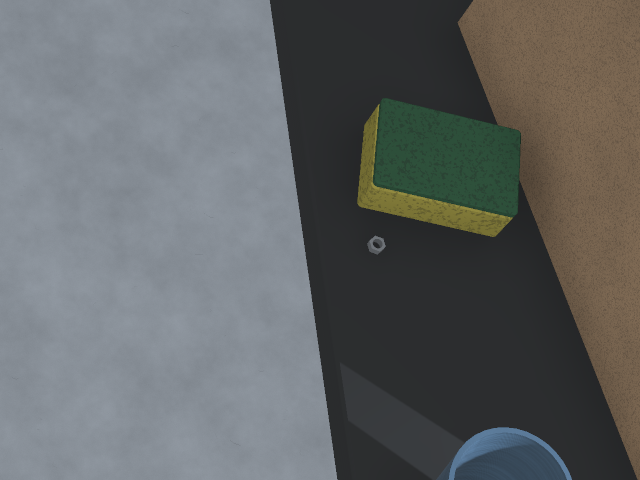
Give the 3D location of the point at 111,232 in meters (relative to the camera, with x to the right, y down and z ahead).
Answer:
(-0.242, -0.009, 1.915)

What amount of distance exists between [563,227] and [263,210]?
951 millimetres

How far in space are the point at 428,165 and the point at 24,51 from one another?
1043mm

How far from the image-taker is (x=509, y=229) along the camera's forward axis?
3.558 feet

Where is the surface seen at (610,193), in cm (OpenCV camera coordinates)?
(17.7, -2.8, 100.7)

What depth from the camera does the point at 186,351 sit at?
1883mm

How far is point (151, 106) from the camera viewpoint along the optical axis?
2.00 m

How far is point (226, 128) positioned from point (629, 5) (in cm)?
110.3

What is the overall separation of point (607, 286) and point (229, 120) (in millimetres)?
1051

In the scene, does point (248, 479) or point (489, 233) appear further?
point (248, 479)

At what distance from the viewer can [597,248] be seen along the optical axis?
1031 mm

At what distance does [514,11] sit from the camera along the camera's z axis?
1070mm

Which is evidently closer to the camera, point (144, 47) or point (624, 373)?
point (624, 373)

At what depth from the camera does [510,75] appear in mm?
1089

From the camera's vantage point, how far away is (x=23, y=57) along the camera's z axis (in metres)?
1.97

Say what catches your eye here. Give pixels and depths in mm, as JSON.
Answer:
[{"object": "sponge", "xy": [439, 168], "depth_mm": 1042}]

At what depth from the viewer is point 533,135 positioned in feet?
3.53

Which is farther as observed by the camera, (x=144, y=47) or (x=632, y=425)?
(x=144, y=47)
